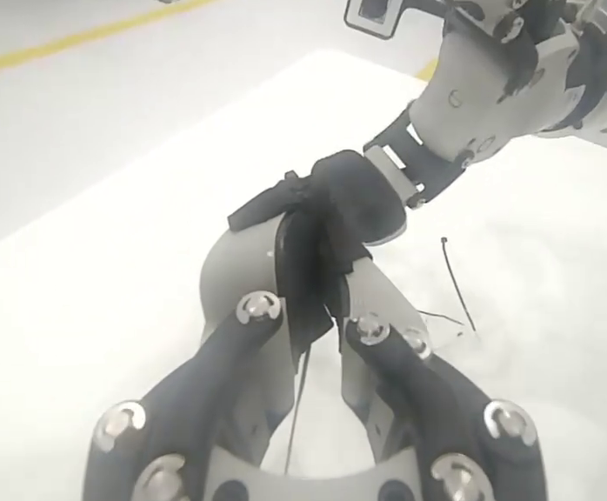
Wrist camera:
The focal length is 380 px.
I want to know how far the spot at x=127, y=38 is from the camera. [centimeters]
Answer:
About 191.6 centimeters from the camera.
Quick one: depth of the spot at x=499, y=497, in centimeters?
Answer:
Somewhere near 6.3 centimeters.
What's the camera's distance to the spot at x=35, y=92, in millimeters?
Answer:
Somewhere near 1577 millimeters.
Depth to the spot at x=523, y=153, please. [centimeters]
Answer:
I'd estimate 52.8 centimeters.
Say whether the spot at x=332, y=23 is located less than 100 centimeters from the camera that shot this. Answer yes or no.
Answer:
no
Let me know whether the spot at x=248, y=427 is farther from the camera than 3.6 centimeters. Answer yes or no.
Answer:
yes
